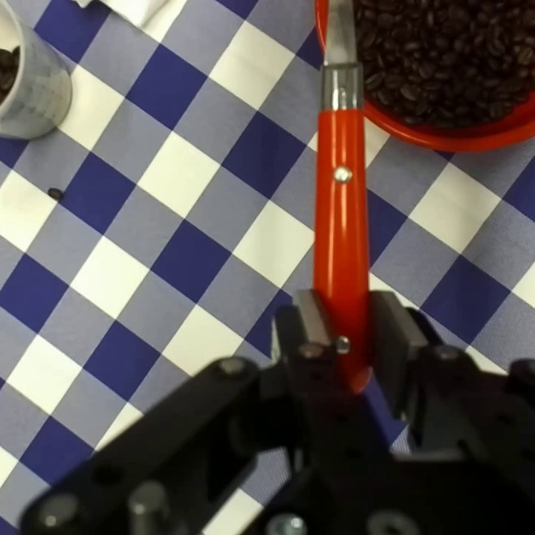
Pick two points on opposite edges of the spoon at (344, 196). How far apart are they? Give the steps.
Actual size ≈ 1.6 cm
Edges: (315, 196), (366, 196)
Apparent size = 366 − 315 = 51 px
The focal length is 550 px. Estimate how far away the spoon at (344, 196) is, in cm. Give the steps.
Distance = focal length × actual size ÷ apparent size = 550 × 1.6 ÷ 51 = 17.3 cm
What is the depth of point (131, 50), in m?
0.371
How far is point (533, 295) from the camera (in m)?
0.348
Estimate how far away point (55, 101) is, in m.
0.349
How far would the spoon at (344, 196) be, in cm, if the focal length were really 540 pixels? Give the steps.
Distance = focal length × actual size ÷ apparent size = 540 × 1.6 ÷ 51 = 16.9 cm
